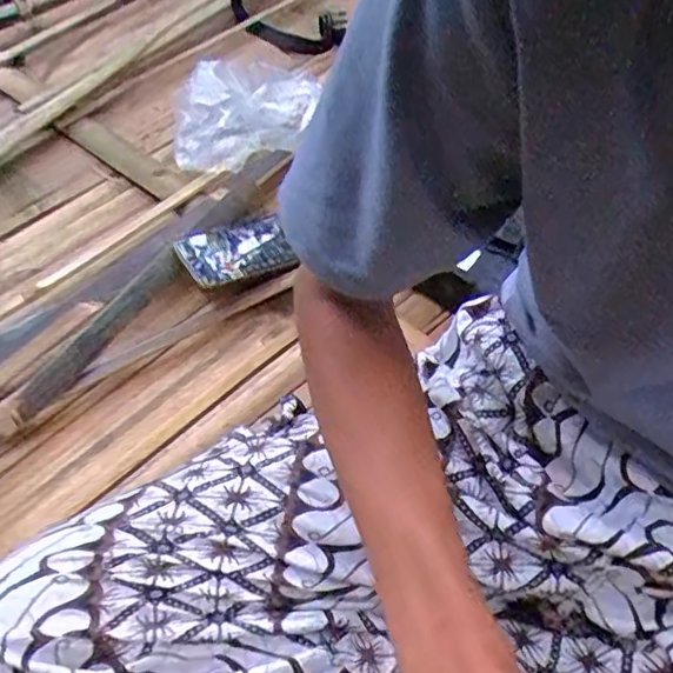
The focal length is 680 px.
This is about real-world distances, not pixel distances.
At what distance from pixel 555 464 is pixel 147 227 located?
0.503 meters

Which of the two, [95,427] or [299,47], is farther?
[299,47]

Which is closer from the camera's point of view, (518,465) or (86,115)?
(518,465)

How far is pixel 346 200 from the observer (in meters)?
0.324

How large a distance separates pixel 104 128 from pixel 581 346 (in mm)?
704

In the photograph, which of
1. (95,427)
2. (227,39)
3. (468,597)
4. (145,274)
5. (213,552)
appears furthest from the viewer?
(227,39)

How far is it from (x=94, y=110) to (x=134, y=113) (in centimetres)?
5.0

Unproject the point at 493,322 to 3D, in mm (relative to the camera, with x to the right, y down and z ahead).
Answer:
(119, -10, 514)

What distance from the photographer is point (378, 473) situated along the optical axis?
0.362m

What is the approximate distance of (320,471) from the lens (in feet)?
1.516

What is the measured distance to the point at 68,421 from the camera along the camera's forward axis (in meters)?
0.626

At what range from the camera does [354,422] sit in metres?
0.382

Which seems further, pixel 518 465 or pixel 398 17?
pixel 518 465

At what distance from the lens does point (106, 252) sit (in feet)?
2.408

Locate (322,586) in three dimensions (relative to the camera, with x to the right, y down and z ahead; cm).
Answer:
(-0.9, 15.9, 43.2)

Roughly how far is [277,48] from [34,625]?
781 mm

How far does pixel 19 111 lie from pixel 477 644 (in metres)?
0.856

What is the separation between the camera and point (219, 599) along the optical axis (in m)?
0.418

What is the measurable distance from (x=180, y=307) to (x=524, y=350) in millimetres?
370

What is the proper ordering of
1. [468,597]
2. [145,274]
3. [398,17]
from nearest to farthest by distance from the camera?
[398,17], [468,597], [145,274]

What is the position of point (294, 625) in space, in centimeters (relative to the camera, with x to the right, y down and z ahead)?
(-2.6, 18.0, 42.3)

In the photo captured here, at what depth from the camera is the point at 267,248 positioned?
687 mm

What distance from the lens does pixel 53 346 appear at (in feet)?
2.129
